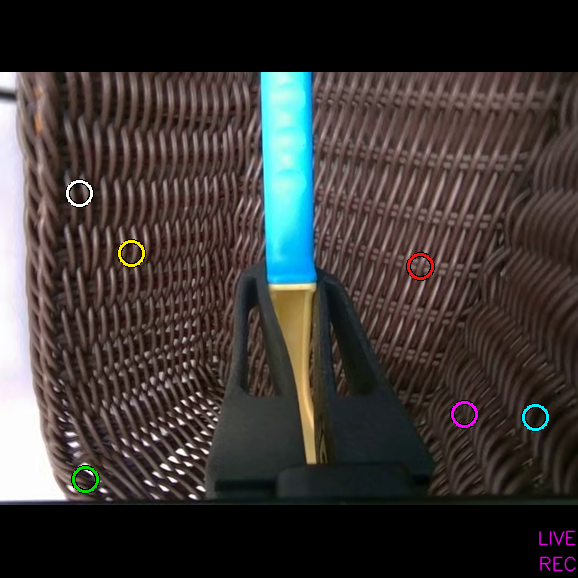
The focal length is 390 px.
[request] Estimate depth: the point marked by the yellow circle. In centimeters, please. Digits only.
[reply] 17.8
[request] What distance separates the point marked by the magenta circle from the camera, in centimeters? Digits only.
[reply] 14.2
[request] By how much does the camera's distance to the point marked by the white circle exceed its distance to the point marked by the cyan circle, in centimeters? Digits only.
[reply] 4.8
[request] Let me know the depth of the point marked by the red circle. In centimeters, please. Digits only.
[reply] 17.0
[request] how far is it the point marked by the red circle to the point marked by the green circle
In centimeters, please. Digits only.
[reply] 18.9
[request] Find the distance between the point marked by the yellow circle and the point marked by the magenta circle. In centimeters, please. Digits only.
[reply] 15.4
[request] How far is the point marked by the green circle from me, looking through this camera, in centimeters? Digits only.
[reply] 18.3
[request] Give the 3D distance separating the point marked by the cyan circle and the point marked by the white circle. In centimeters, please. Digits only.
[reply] 16.9
